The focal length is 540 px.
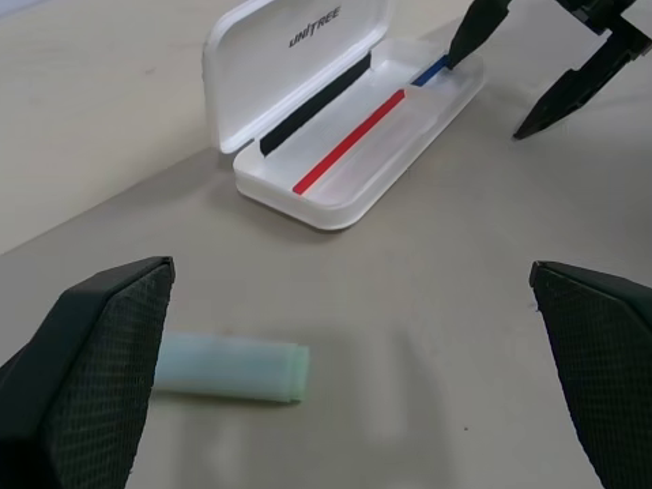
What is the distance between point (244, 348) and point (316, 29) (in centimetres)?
18.1

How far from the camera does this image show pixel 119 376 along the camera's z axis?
0.075m

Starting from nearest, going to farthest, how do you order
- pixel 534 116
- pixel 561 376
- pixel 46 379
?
pixel 46 379 → pixel 561 376 → pixel 534 116

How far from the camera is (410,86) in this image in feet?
1.211

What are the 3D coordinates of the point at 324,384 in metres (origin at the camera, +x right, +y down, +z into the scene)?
(-0.001, 0.060, 0.232)

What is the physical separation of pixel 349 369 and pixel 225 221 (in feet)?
0.379

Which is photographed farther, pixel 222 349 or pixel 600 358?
pixel 222 349

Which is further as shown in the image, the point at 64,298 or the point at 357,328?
the point at 357,328

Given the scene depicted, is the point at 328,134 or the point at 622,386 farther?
the point at 328,134

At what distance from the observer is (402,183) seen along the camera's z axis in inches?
12.08

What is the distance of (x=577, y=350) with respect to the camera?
3.44 inches

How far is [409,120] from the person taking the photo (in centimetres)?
34.4

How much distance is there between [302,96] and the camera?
33.1cm

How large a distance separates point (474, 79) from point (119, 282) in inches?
13.10

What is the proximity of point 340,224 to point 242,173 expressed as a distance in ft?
0.213

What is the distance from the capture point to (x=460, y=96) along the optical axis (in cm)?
35.0

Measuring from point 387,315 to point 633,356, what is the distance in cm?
18.2

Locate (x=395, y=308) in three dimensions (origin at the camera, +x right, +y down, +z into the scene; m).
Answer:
(0.033, 0.030, 0.255)

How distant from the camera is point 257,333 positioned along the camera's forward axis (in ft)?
0.825

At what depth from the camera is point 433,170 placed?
1.020 ft

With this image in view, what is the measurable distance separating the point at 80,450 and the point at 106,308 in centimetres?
1.8

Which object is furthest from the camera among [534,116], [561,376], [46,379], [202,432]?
[534,116]

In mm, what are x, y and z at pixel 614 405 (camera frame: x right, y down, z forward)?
(41, 23, 77)
